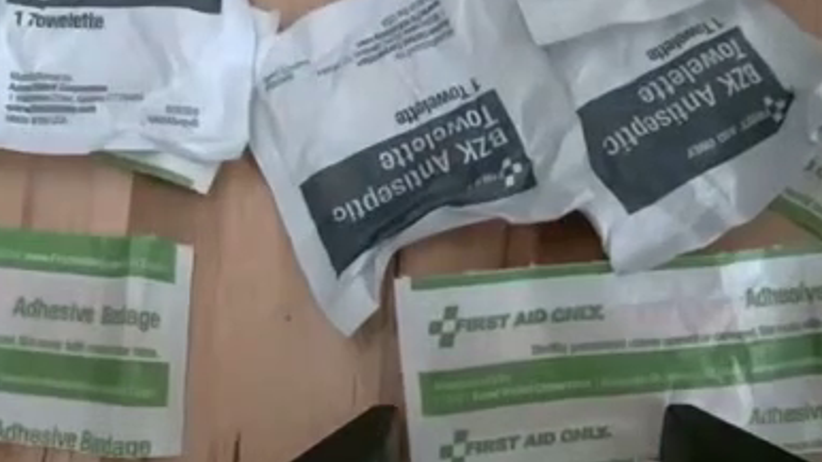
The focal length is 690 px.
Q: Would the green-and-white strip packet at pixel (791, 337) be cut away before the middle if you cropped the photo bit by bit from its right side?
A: yes
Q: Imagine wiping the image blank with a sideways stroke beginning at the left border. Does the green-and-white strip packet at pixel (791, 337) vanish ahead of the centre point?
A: no
